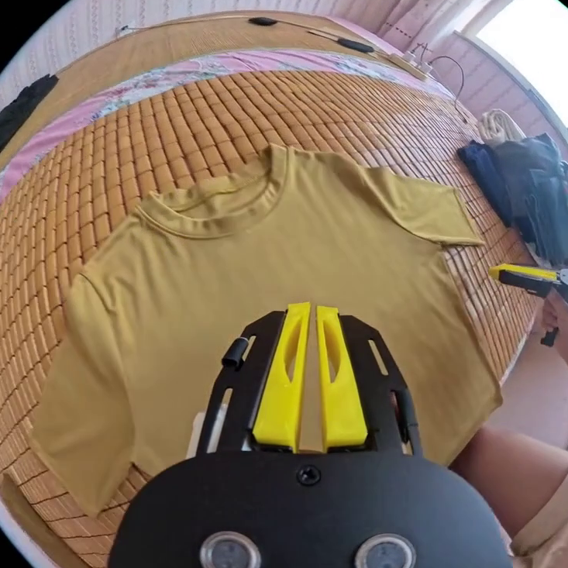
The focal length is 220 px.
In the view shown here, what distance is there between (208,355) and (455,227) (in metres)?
0.44

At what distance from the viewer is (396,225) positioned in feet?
0.92

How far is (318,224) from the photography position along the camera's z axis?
26.0 centimetres

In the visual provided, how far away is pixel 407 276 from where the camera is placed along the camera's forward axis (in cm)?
26.1

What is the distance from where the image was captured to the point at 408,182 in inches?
12.44

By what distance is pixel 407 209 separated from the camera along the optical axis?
297 millimetres

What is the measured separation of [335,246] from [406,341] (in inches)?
5.81

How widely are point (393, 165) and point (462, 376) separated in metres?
0.37

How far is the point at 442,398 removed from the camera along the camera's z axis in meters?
0.22

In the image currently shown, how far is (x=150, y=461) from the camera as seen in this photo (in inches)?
6.10

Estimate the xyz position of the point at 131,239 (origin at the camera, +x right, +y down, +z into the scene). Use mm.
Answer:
(-172, -53, 213)

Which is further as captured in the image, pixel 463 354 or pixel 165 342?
pixel 463 354

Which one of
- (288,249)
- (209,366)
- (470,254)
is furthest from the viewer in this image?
(470,254)

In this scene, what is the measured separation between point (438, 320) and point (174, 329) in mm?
328

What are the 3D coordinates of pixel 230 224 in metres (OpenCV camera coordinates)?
(-0.059, -0.065, 0.234)

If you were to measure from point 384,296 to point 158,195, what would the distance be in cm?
30.1

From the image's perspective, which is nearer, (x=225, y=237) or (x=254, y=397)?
(x=254, y=397)

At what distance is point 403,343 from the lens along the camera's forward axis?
0.23 m

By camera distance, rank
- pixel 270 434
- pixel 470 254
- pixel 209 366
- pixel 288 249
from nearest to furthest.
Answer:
pixel 270 434, pixel 209 366, pixel 288 249, pixel 470 254

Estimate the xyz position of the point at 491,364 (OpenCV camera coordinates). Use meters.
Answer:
(0.357, 0.134, 0.247)

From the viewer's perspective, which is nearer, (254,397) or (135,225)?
(254,397)

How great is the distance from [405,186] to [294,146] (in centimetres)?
19.3

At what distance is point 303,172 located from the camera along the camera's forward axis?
277mm
